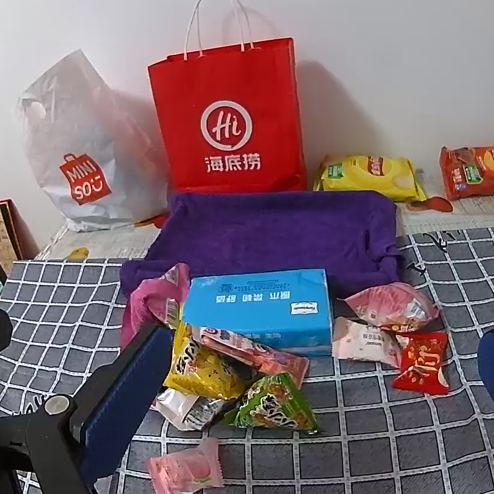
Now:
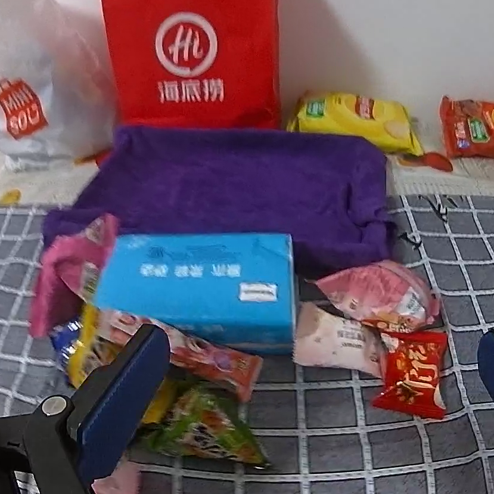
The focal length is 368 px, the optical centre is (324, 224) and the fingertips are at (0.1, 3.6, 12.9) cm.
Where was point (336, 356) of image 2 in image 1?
[363, 351]
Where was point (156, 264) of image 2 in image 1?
[227, 295]
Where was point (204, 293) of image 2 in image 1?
[265, 311]
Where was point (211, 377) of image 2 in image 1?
[272, 372]
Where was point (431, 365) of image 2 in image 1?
[434, 354]
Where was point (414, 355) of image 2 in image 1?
[421, 347]
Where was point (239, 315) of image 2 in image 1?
[291, 325]
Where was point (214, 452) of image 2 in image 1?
[278, 420]
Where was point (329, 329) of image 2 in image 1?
[357, 333]
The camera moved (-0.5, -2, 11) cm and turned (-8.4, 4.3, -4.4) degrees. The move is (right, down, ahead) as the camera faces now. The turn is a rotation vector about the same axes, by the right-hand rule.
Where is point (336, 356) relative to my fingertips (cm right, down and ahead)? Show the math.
In image 1: (363, 351)
Lens distortion: small
Corrected for the turn = (363, 351) rotated by (8.4, -4.3, 4.4) degrees = (327, 294)
Disparity in y = 294 − 356 = -62 px
Pixels from centre = 294 − 224 = 70 px
Depth = (focal length × move down − pixels from centre × move ahead) ÷ disparity = (368 × (-2) − 70 × 11) ÷ (-62) = (-736 − 770) ÷ (-62) = -1506 ÷ (-62) = 24.3 cm
Right of the camera ≈ 0.9 cm
Down from the camera ≈ 9.2 cm
Offset = (right, down, depth) − fingertips = (0.9, 9.2, 24.3) − (0.1, 3.6, 12.9) = (0.8, 5.6, 11.4) cm
Between the fingers? no
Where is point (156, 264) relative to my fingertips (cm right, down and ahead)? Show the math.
In image 1: (227, 295)
Lens distortion: too large to triangulate
Depth by eye ≈ 25.8 cm
Right of the camera ≈ -12.8 cm
Down from the camera ≈ 3.1 cm
Offset = (right, down, depth) − fingertips = (-12.8, 3.1, 25.8) − (0.1, 3.6, 12.9) = (-12.9, -0.5, 12.9) cm
Between the fingers? no
